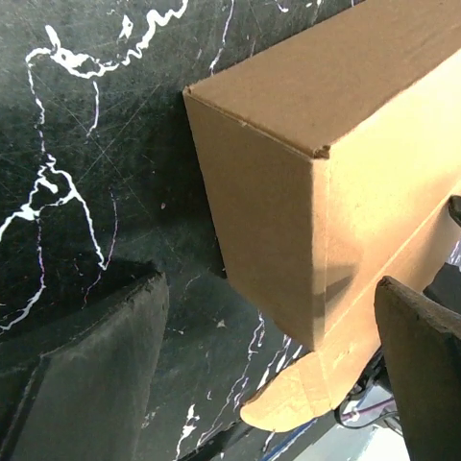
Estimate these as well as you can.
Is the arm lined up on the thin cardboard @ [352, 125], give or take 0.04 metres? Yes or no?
No.
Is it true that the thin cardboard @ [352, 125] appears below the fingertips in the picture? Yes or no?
No.
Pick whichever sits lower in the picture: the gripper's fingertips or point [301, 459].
Point [301, 459].
